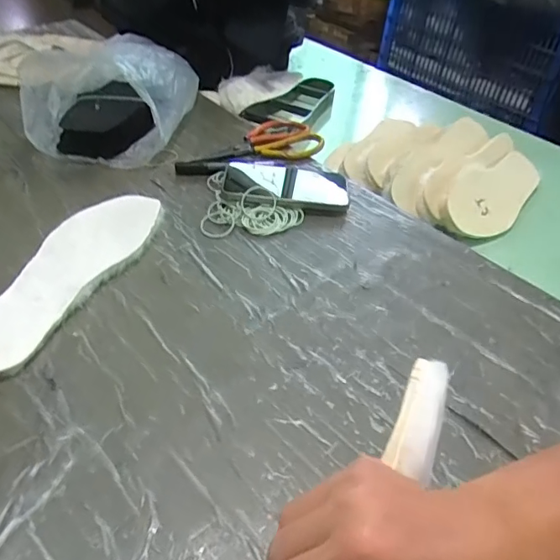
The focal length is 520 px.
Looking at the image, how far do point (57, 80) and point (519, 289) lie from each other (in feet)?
2.66

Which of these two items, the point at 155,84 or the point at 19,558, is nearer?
the point at 19,558

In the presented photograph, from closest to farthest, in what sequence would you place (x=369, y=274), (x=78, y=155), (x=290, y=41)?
(x=369, y=274) → (x=78, y=155) → (x=290, y=41)

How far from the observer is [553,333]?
501mm

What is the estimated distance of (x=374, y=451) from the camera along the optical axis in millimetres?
409

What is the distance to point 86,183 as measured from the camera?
2.198 feet

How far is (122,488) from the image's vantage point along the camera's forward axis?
1.228 ft

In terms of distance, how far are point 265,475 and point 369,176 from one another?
47.7 centimetres

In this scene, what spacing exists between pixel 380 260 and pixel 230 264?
0.550 feet

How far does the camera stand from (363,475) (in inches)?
10.15

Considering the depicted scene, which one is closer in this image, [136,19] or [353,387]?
[353,387]

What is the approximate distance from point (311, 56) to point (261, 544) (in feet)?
4.07

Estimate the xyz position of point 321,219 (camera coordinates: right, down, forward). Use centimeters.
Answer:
(5.0, -7.3, 62.7)

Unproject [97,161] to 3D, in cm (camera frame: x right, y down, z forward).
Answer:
(-24.8, -16.1, 70.2)

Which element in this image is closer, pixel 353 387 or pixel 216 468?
pixel 216 468

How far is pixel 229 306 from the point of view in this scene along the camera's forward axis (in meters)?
0.52

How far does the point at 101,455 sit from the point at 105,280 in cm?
19.7

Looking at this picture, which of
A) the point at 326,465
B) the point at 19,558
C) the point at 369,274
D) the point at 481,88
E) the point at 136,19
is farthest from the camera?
the point at 481,88

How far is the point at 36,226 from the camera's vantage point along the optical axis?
1.994 ft

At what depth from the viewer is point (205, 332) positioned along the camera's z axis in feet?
1.60

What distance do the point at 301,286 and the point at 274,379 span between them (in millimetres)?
125

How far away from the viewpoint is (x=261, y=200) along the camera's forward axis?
629mm

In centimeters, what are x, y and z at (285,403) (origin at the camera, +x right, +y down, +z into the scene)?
(0.5, 10.4, 43.7)
